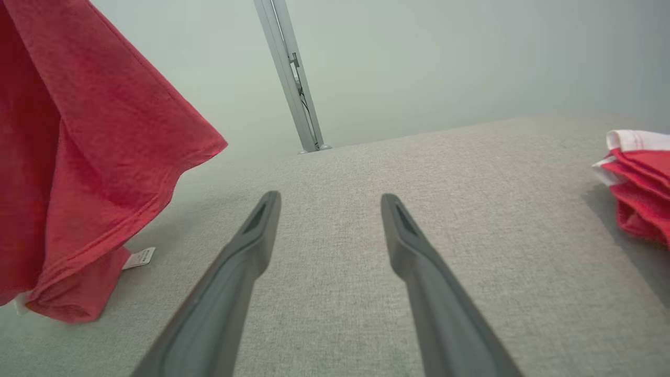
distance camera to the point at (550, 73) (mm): 592
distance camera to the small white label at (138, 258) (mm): 296
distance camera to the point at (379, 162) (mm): 359
